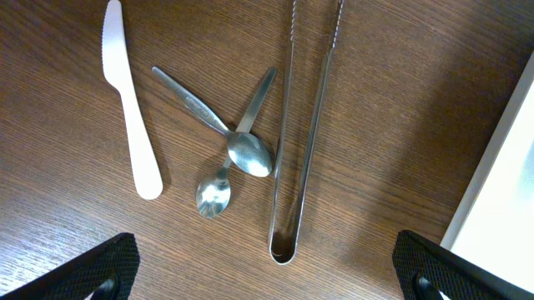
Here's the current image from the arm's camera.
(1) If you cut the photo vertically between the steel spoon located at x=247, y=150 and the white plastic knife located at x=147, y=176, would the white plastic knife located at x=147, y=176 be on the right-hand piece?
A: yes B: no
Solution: B
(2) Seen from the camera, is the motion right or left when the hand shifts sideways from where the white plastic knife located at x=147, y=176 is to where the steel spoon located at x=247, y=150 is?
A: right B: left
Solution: A
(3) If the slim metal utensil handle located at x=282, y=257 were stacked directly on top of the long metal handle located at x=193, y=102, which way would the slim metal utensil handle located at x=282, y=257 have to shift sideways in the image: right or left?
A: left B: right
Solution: A
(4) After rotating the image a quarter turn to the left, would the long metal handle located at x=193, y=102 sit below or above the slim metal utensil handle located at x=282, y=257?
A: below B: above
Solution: A
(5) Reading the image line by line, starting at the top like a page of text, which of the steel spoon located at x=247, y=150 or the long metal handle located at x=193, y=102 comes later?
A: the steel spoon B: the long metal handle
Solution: A
